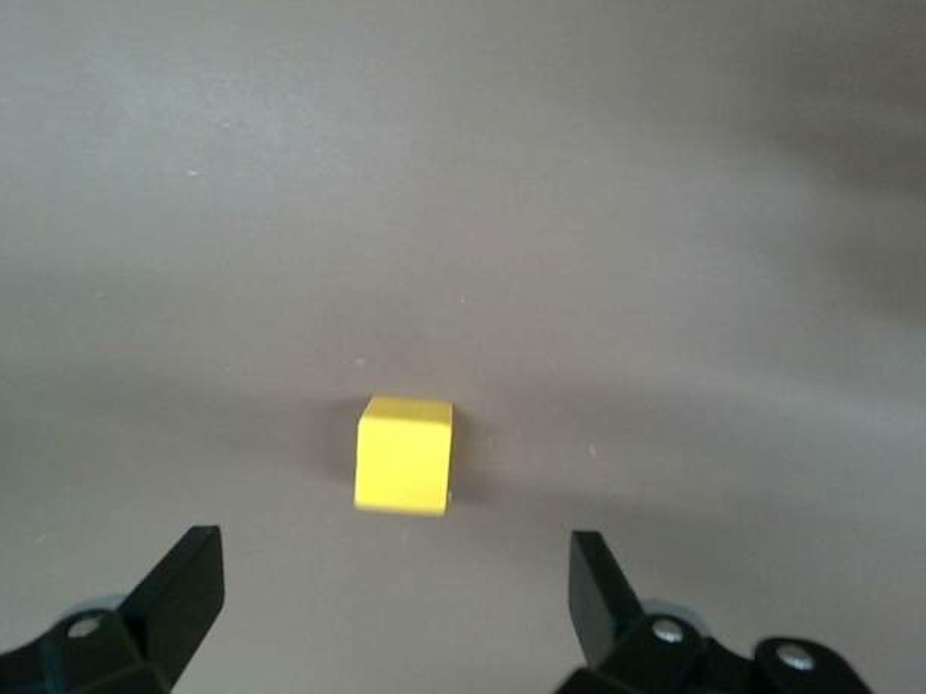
Along the line the hand is pointing, how far ahead of the fingertips does the block near [404, 433] lie?
Close to 0.148m.
